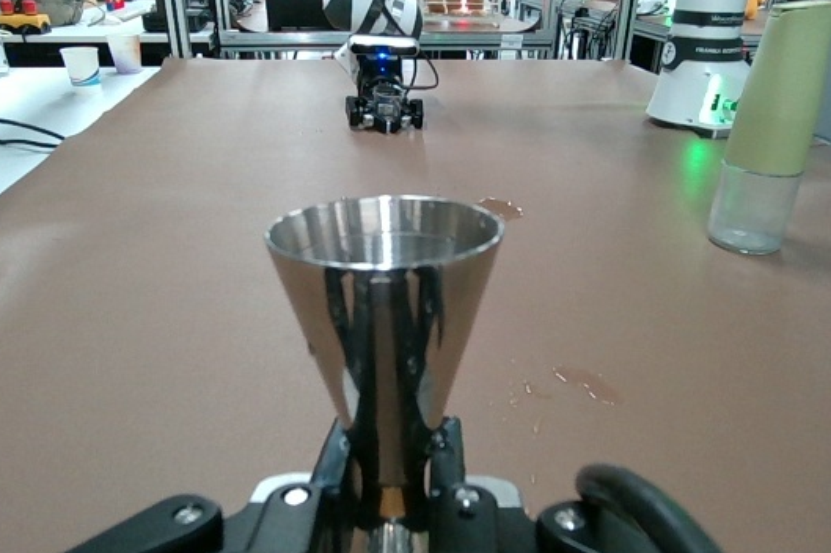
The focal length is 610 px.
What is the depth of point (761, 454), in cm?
36.1
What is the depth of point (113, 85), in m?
1.288
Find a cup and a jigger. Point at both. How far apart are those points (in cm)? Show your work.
Cup: at (80, 62), depth: about 120.2 cm
Jigger: at (385, 274), depth: about 10.3 cm
Offset in the image plane: about 78.3 cm
Depth offset = 120.2 - 10.3 = 109.9 cm
Total distance = sqrt(offset in the image plane^2 + depth offset^2) = sqrt(78.3^2 + 109.9^2) = 134.9 cm
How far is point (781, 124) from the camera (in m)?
0.551
